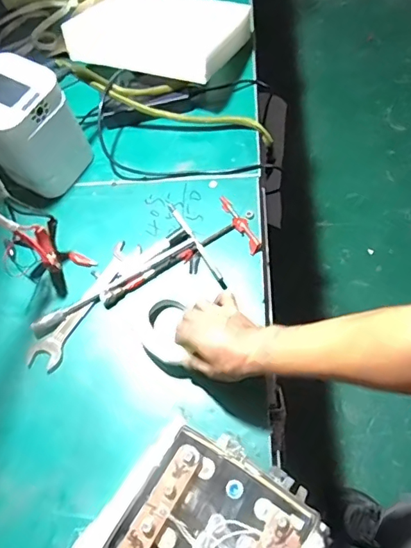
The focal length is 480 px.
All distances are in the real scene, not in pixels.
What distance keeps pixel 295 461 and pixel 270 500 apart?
37.49 inches

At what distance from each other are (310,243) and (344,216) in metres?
0.182

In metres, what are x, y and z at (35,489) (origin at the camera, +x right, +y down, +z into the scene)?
(-0.221, 0.281, 0.687)

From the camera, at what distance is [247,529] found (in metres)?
0.422

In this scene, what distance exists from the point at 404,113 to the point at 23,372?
5.663 ft

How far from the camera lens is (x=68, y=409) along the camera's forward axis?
2.377 feet

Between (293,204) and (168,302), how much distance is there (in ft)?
3.332

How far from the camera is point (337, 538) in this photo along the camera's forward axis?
1.230m

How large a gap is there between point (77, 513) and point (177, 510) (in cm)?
28.8

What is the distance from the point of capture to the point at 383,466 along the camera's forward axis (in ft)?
4.288

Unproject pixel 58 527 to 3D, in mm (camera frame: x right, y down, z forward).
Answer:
(-182, 316, 659)

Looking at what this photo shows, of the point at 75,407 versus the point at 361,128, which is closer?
the point at 75,407

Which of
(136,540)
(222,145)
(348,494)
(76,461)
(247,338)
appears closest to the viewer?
(136,540)

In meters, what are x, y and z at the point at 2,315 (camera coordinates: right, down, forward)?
(-0.312, 0.061, 0.785)

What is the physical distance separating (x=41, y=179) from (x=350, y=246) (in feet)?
3.566

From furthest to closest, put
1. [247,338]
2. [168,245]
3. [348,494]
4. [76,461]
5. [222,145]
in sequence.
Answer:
[348,494], [222,145], [168,245], [76,461], [247,338]

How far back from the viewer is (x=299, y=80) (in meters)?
2.064

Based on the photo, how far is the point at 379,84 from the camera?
1.962 m

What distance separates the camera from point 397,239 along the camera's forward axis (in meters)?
1.607

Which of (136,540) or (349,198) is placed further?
(349,198)

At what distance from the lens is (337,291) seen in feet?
5.071

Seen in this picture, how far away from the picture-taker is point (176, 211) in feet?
2.707

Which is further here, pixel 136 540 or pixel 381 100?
pixel 381 100
